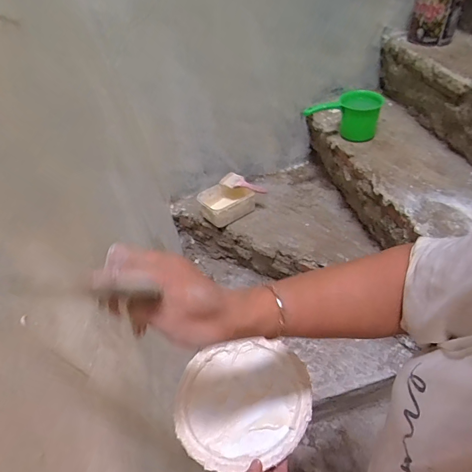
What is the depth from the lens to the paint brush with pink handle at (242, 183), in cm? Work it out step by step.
Opposite edges: (223, 177), (265, 193)
Actual size across the view ≈ 16.5 cm
Size in the image = √((265 - 223)² + (193 - 177)²) = 45 px
Focal length ≈ 360 px
Distance = focal length · actual size / size in the image = 360 · 16.5 / 45 = 132.0 cm
